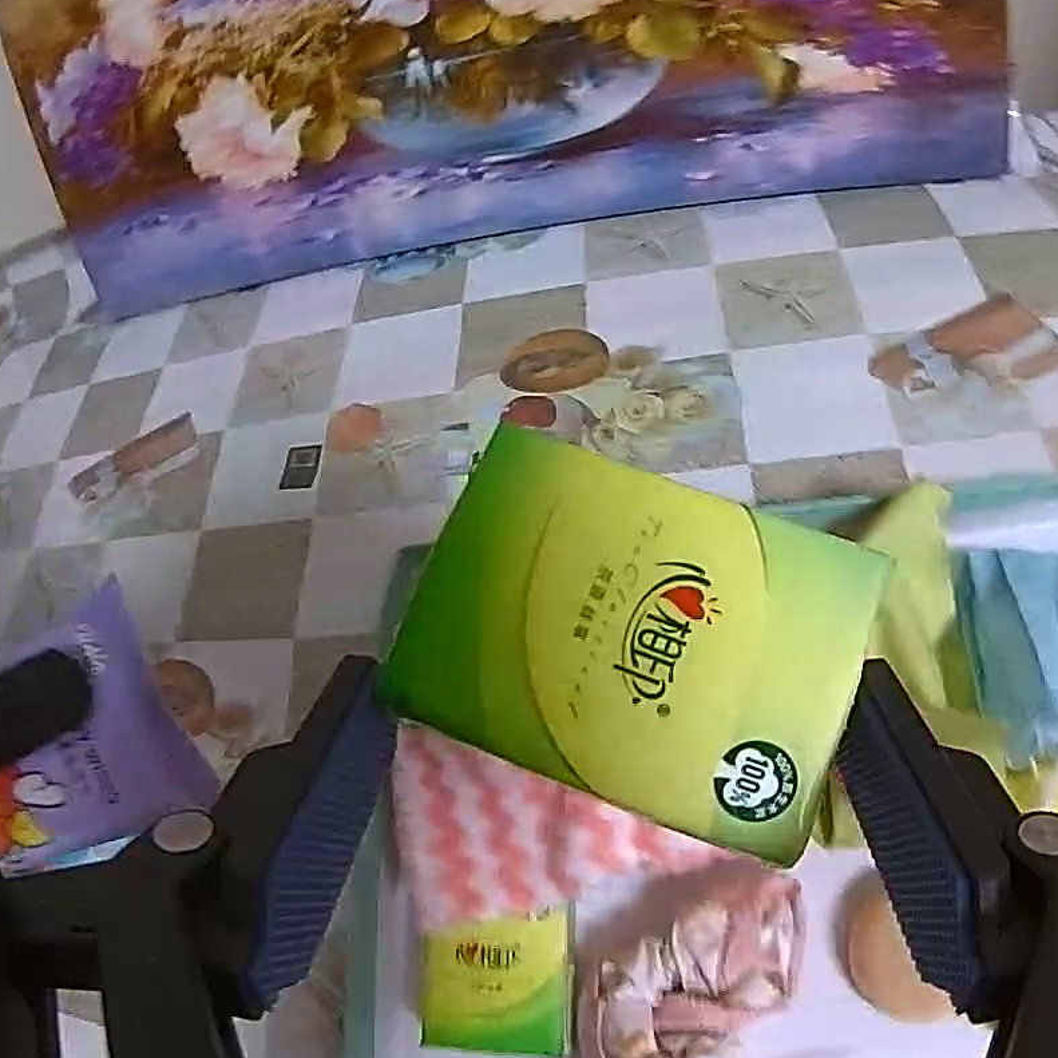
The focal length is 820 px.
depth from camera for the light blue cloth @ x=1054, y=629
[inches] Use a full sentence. The camera is separated from the light blue cloth @ x=1054, y=629 by 9.6 inches.
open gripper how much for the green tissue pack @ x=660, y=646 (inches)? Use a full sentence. The real width of the green tissue pack @ x=660, y=646 is roughly 2.4 inches.
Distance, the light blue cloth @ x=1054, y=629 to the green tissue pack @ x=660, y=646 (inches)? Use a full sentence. The estimated distance from the green tissue pack @ x=660, y=646 to the light blue cloth @ x=1054, y=629 is 7.9 inches.
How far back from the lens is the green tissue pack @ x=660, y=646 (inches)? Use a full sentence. Relative to the camera, the green tissue pack @ x=660, y=646 sits at a depth of 4.2 inches.
